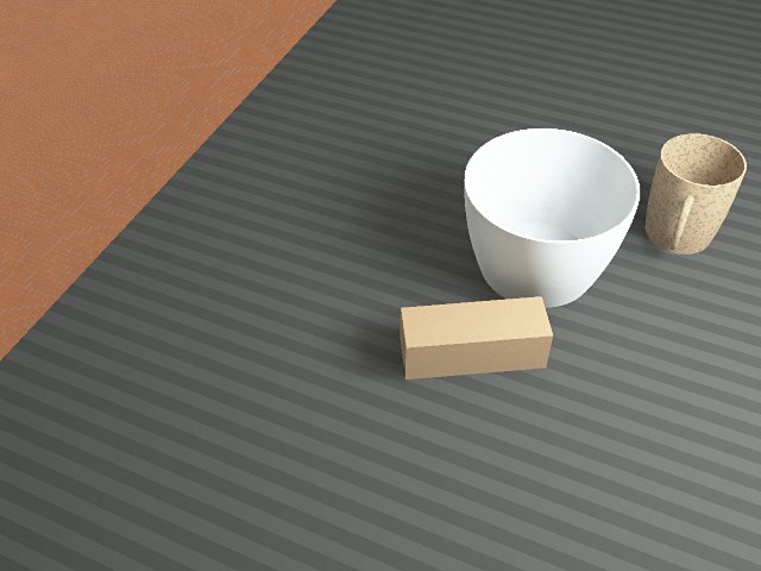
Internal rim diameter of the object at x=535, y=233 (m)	0.186
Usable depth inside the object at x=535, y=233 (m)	0.128
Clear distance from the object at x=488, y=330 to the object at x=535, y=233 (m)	0.016
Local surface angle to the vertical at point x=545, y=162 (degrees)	8
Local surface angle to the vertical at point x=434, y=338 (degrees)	89
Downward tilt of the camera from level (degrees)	48
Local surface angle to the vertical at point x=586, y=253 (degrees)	5
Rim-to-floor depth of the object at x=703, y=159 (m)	0.112
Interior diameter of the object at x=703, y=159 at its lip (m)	0.092
